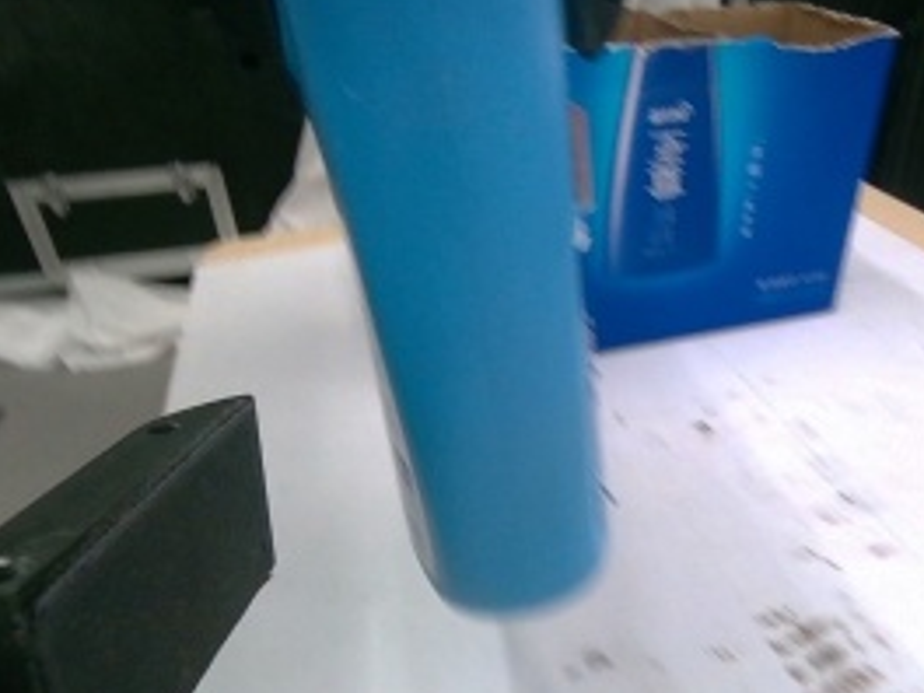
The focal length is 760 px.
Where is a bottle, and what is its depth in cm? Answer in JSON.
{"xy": [421, 36], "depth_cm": 10.3}
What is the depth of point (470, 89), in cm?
10.8
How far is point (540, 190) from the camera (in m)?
0.123
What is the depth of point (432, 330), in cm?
12.9
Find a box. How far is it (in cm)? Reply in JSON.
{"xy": [729, 92], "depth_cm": 36.9}
